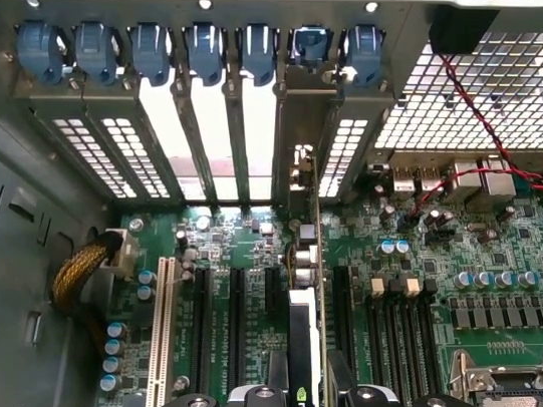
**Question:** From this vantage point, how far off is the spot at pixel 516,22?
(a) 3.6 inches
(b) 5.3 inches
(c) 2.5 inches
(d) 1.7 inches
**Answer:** b

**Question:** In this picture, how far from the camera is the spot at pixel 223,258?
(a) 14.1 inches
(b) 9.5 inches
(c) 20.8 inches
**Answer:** b

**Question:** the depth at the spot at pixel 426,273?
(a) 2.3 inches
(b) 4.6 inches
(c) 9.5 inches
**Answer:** c

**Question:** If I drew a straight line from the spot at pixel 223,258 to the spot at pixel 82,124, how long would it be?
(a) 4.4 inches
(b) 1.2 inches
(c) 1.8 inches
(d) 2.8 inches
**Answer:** a

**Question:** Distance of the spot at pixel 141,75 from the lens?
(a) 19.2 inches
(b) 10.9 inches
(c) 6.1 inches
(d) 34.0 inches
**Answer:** c

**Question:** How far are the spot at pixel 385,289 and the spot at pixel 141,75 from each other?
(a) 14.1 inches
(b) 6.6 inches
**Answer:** b

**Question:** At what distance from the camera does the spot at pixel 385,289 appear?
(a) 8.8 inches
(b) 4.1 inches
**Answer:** a

